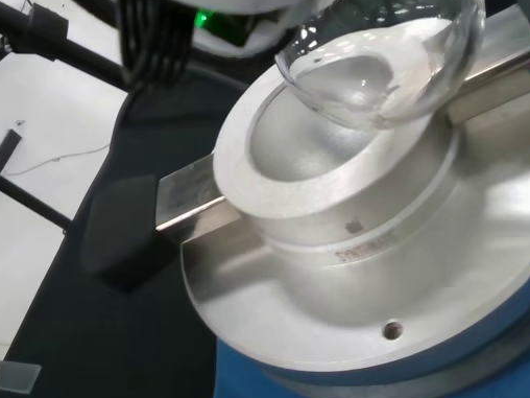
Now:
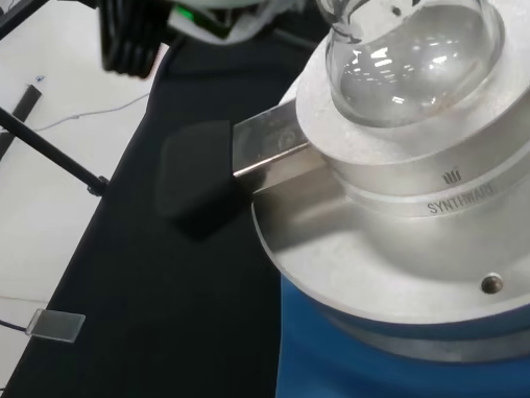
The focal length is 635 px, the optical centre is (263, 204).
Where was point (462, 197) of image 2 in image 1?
[367, 246]
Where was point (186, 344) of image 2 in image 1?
[137, 393]
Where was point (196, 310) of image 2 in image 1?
[148, 358]
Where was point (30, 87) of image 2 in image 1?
[10, 131]
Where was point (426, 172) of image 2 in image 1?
[329, 223]
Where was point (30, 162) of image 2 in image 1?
[11, 206]
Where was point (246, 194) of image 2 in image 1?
[173, 246]
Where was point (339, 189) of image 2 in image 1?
[259, 240]
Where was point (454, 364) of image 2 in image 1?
out of view
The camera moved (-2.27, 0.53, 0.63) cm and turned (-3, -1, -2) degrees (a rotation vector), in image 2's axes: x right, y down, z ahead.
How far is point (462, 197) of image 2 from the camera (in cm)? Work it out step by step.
Same point in image 1: (367, 246)
Lens distortion: small
With the camera's turn undone = (367, 246) rotated by (3, 1, 2) degrees = (377, 217)
Parallax in x = 377 − 462 = -85 px
Pixels from centre = 377 − 263 = 114 px
Depth = (focal length × move right − pixels from centre × move ahead) / parallax = (635 × (-2.27) − 114 × 0.63) / (-85) = (-1441.45 − 71.82) / (-85) = -1513.27 / (-85) = 17.8 cm
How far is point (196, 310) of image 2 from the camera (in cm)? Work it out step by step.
Same point in image 1: (148, 358)
Lens distortion: small
With the camera's turn undone = (148, 358) rotated by (3, 1, 2) degrees = (156, 319)
Parallax in x = 156 − 196 = -40 px
Pixels from centre = 156 − 263 = -107 px
Depth = (focal length × move right − pixels from centre × move ahead) / parallax = (635 × (-2.27) − (-107) × 0.63) / (-40) = (-1441.45 − (-67.41)) / (-40) = -1374.04 / (-40) = 34.4 cm
